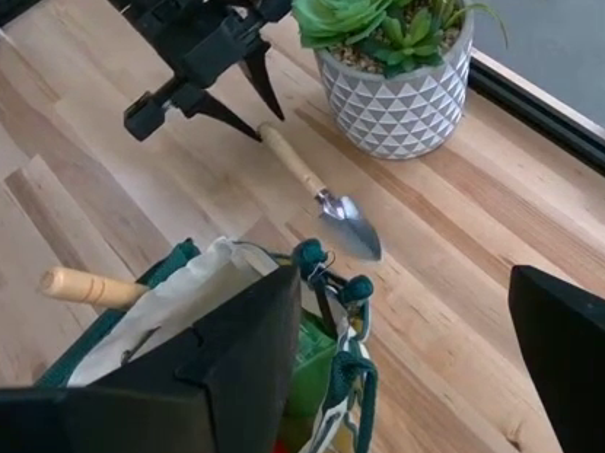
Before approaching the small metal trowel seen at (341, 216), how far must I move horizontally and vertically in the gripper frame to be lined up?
1.4 inches to the left; 4.4 inches down
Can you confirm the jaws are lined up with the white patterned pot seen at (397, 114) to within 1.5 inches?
yep
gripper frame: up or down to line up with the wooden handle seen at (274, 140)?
down
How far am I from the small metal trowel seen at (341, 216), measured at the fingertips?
13.0 inches
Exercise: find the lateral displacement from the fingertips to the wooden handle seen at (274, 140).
4.2 inches to the left
